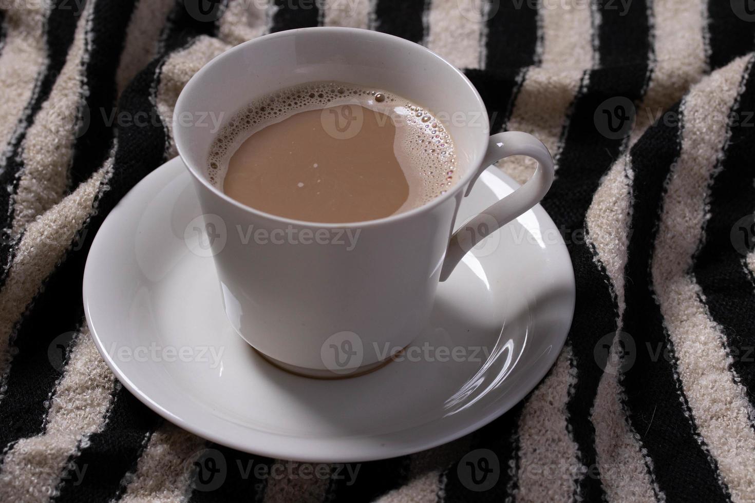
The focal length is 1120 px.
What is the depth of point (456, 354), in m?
0.348
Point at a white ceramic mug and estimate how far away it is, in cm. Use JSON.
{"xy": [376, 257], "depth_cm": 29.5}
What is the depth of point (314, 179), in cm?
32.0
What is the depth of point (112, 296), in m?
0.345
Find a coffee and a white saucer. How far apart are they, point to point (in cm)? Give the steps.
Coffee: pixel (332, 154), depth ≈ 32.9 cm
White saucer: pixel (299, 411), depth ≈ 32.9 cm
Offset in the image plane ≈ 7.6 cm
Depth offset = 32.9 − 32.9 = 0.0 cm
Straight-line distance = √(offset in the image plane² + depth offset²) = √(7.6² + 0.0²) = 7.6 cm
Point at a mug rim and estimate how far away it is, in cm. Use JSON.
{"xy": [335, 226], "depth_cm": 27.9}
